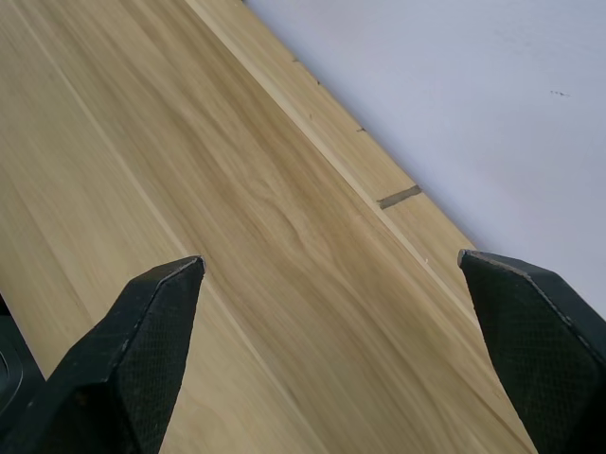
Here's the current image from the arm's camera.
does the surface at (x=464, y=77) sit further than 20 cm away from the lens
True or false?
true
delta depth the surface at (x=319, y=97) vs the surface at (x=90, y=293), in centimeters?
12.5 cm
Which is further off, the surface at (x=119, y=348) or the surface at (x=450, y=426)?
the surface at (x=450, y=426)
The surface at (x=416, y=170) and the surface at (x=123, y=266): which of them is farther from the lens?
the surface at (x=416, y=170)
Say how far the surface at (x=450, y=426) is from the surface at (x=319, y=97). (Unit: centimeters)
28.2 cm
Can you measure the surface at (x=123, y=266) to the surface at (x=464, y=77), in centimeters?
26.5 cm
